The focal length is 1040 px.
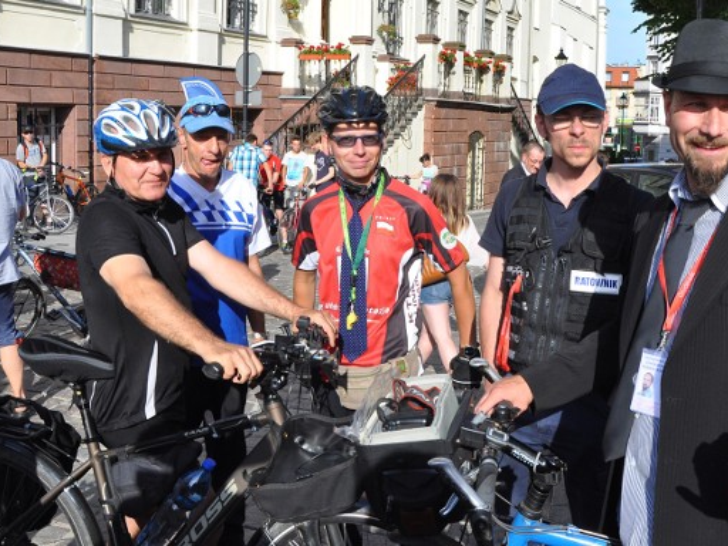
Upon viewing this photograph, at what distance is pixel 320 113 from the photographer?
14.3ft

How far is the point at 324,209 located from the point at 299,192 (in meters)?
14.1

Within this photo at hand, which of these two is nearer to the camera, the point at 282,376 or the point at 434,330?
the point at 282,376

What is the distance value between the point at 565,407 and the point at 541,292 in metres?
0.40

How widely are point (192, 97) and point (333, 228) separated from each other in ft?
3.03

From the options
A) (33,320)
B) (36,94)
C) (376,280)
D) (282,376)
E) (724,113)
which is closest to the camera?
(724,113)

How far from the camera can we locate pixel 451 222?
7.30m

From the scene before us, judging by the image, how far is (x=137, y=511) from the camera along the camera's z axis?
136 inches

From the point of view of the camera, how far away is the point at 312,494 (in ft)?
8.40

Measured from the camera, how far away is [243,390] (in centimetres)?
424

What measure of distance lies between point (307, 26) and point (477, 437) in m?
25.7

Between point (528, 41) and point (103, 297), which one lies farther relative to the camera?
point (528, 41)

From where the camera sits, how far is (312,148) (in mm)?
19828

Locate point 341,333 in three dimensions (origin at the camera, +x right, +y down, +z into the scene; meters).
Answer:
(-0.09, 0.24, 4.14)

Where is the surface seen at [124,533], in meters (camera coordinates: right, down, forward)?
(-0.79, 0.86, 3.46)

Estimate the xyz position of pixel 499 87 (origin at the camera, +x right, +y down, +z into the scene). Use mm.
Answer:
(4364, -5963, 33475)

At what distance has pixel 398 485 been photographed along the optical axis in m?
2.41

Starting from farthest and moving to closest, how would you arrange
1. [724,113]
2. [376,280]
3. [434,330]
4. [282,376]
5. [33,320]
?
[33,320]
[434,330]
[376,280]
[282,376]
[724,113]

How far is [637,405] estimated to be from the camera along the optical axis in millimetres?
2343

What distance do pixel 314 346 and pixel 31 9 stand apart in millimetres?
17267

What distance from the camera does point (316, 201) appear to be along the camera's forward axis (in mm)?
4292

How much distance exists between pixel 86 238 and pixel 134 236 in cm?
17

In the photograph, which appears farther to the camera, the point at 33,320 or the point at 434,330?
the point at 33,320
